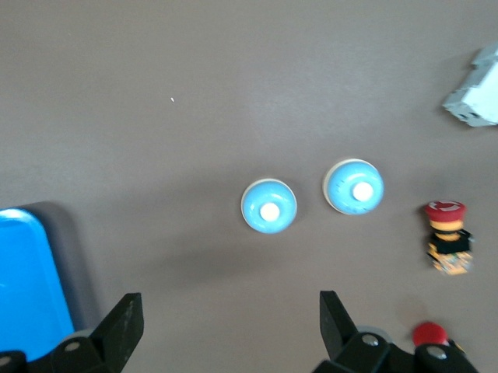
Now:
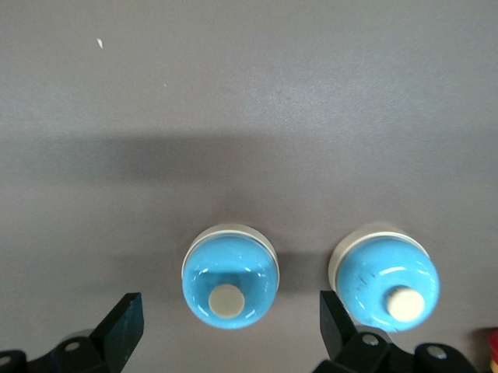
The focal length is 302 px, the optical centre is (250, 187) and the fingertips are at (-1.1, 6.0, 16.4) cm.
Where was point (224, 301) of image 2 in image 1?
[268, 212]
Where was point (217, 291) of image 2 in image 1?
[264, 208]
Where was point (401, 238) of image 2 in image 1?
[356, 161]
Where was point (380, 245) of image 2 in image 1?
[345, 166]
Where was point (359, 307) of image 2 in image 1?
[339, 200]
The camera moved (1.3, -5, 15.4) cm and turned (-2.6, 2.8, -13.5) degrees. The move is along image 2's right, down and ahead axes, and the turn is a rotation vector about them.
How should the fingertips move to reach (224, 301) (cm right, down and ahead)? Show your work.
Same point in image 1: (268, 212)
Lens distortion: small
With the camera's turn undone = (268, 212) rotated by (2.6, -2.8, 13.5) degrees = (249, 200)
Disparity in y = 200 - 301 = -101 px
Pixels from centre = 200 - 187 = 13 px
Depth = (focal length × move down - pixels from centre × move ahead) / disparity = (302 × (-5) - 13 × 15.4) / (-101) = (-1510 - 200.2) / (-101) = -1710.2 / (-101) = 16.9 cm
Right of the camera = (x - centre x) × depth / focal length = (224 - 250) × 16.9 / 302 = -1.5 cm
Down from the camera = (y - centre y) × depth / focal length = (301 - 187) × 16.9 / 302 = 6.4 cm
Offset = (right, down, depth) - fingertips = (-1.5, 6.4, 16.9) - (-1.1, 6.0, 16.4) = (-0.4, 0.4, 0.5) cm
Between the fingers? yes
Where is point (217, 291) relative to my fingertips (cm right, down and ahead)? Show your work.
Same point in image 1: (264, 208)
Lens distortion: small
With the camera's turn undone = (264, 208) rotated by (2.6, -2.8, 13.5) degrees = (246, 195)
Disparity in y = 195 - 291 = -96 px
Pixels from centre = 195 - 187 = 8 px
Depth = (focal length × move down - pixels from centre × move ahead) / disparity = (302 × (-5) - 8 × 15.4) / (-96) = (-1510 - 123.2) / (-96) = -1633.2 / (-96) = 17.0 cm
Right of the camera = (x - centre x) × depth / focal length = (217 - 250) × 17.0 / 302 = -1.9 cm
Down from the camera = (y - centre y) × depth / focal length = (291 - 187) × 17.0 / 302 = 5.9 cm
Offset = (right, down, depth) - fingertips = (-1.9, 5.9, 17.0) - (-1.1, 6.0, 16.4) = (-0.8, -0.1, 0.6) cm
Between the fingers? maybe
